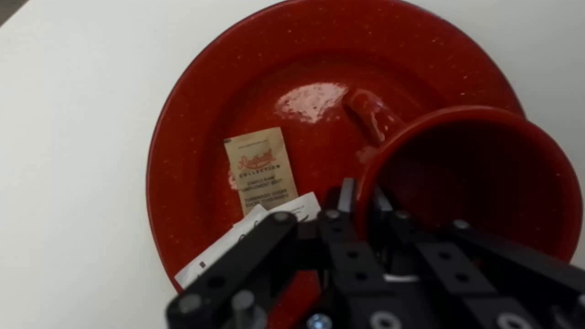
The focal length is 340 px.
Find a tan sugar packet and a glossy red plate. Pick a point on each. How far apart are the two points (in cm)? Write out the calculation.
Tan sugar packet: pixel (260, 167), depth ≈ 24.5 cm
Glossy red plate: pixel (197, 110), depth ≈ 23.6 cm
Difference across the image ≈ 5.9 cm
Depth difference = 24.5 - 23.6 = 0.9 cm
Straight-line distance = √(difference across the image² + depth difference²) = √(5.9² + 0.9²) = 6.0 cm
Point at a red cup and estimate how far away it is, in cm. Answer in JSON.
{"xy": [475, 111], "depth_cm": 14.0}
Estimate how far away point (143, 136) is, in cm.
25.8
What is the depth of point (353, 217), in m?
0.126
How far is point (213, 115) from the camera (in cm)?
23.9
